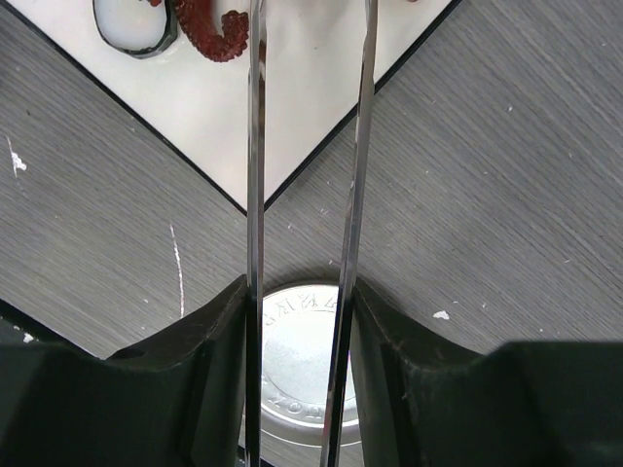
<question>Estimate the distance from the camera to the point at [355, 324].
[a] 18.2 centimeters [b] 11.4 centimeters</question>
<answer>b</answer>
<question>Estimate the distance from the camera to the point at [202, 46].
[a] 9.0 centimeters [b] 17.7 centimeters</question>
<answer>b</answer>
<question>Estimate the distance from the camera to the point at [264, 294].
[a] 25.0 centimeters [b] 37.6 centimeters [c] 16.6 centimeters [d] 56.7 centimeters</question>
<answer>a</answer>
<question>Estimate the distance from the camera to the point at [72, 154].
[a] 2.2 centimeters [b] 4.8 centimeters [c] 22.2 centimeters [d] 10.3 centimeters</question>
<answer>c</answer>
